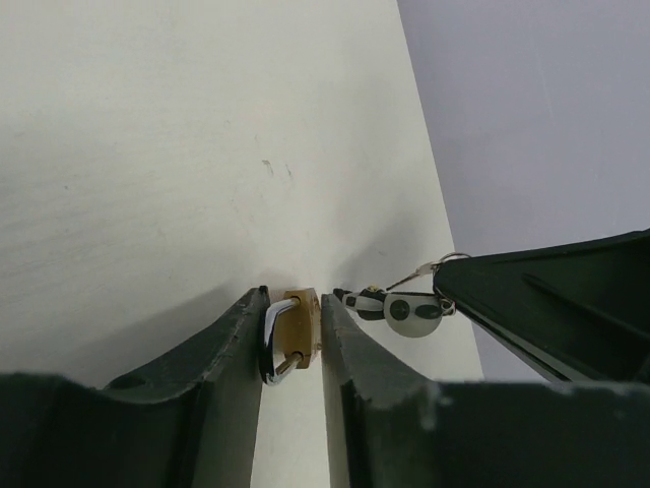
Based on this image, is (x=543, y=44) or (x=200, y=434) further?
(x=543, y=44)

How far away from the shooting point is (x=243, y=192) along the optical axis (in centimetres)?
16.2

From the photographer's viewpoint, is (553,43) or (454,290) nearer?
(454,290)

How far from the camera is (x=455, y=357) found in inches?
14.71

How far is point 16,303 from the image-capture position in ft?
0.298

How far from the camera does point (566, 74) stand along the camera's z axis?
1.341ft

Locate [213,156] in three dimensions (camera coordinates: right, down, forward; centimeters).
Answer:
(-3.9, -3.0, 15.1)

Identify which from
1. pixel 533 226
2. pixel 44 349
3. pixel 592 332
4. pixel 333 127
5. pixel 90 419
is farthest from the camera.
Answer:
pixel 533 226

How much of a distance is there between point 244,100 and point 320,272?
81 mm

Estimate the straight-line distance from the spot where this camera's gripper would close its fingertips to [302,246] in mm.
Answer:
45

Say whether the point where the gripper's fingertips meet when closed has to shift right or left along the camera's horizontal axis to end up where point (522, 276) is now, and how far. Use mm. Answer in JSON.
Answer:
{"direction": "right", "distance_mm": 92}

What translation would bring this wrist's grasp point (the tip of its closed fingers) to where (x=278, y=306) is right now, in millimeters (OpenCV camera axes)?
(-5, 2, -1)

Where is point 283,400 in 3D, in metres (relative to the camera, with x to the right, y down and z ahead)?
(-0.016, 0.058, 0.163)

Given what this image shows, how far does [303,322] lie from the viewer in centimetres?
16.5

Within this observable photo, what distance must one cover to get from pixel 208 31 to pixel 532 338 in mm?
169

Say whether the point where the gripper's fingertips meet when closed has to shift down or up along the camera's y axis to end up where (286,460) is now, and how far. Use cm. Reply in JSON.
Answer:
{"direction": "down", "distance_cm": 6.1}

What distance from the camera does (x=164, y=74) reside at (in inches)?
5.36

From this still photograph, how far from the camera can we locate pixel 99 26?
11.8cm

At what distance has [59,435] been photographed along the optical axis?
3.6 cm

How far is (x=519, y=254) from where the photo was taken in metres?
0.187

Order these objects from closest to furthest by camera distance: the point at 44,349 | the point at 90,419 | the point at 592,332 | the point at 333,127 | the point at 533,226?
the point at 90,419, the point at 44,349, the point at 592,332, the point at 333,127, the point at 533,226

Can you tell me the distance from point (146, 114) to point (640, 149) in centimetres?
43.6

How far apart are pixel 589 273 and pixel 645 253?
0.070 ft

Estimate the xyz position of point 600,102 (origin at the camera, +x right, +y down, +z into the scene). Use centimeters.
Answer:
(24.8, -12.8, 40.4)

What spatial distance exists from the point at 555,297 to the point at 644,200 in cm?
31.7

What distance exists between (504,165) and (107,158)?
0.417m

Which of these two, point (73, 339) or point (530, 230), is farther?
point (530, 230)
